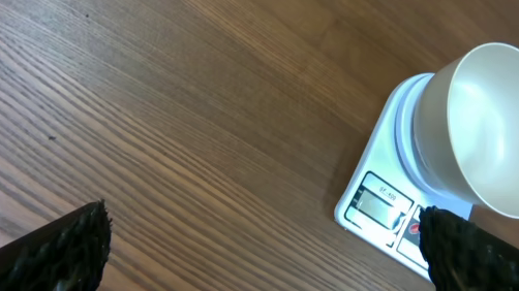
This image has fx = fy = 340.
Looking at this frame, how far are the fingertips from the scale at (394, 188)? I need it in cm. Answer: 29.2 centimetres.
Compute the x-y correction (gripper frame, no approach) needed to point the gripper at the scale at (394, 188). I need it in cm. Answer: Right by 12.8 centimetres / down by 16.1 centimetres.
